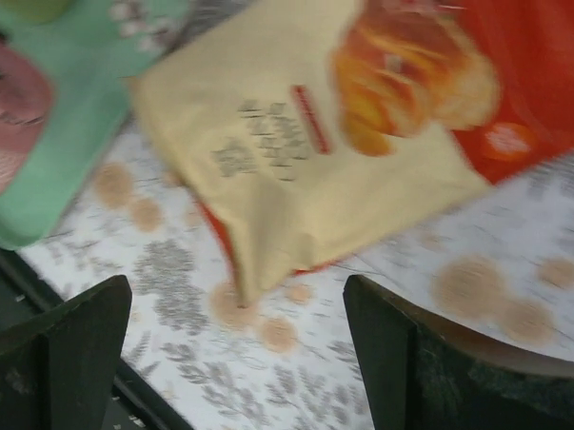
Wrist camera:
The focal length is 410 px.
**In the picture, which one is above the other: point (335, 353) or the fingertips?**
The fingertips

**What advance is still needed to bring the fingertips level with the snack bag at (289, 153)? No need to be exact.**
Approximately 0.15 m

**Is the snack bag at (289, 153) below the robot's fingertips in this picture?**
No

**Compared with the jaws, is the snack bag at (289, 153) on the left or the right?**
Right

